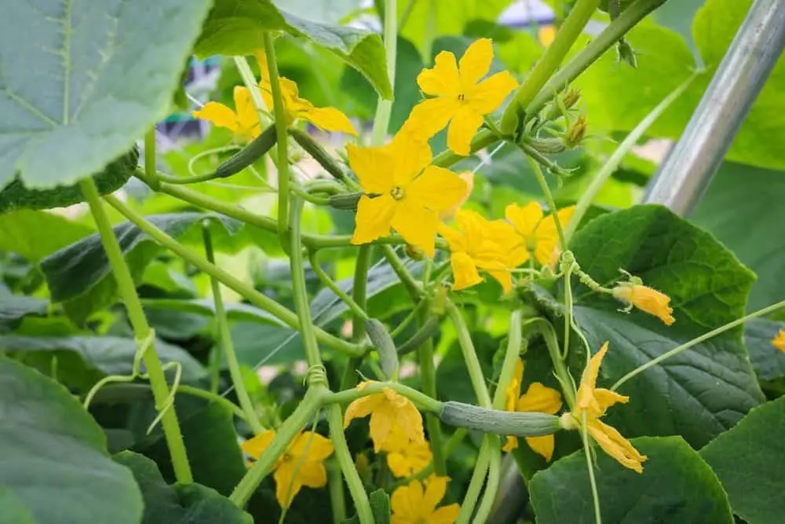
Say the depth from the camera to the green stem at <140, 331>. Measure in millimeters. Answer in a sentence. It's roughly 435 millimeters from the lens.
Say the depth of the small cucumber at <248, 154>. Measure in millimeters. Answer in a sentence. It's roughly 448 millimeters from the lens.
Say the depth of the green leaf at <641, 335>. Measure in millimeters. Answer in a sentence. It's roughly 514 millimeters from the lens.
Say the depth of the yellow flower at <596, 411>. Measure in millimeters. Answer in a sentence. It's roughly 403 millimeters from the lens.
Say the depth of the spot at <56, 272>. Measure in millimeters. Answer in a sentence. It's roughly 541 millimeters from the lens.
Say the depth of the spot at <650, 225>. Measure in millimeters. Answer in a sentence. It's roughly 521 millimeters from the lens.
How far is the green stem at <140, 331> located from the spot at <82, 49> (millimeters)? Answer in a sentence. They're about 117 millimeters apart.
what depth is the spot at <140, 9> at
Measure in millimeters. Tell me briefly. Estimated at 360 millimeters.
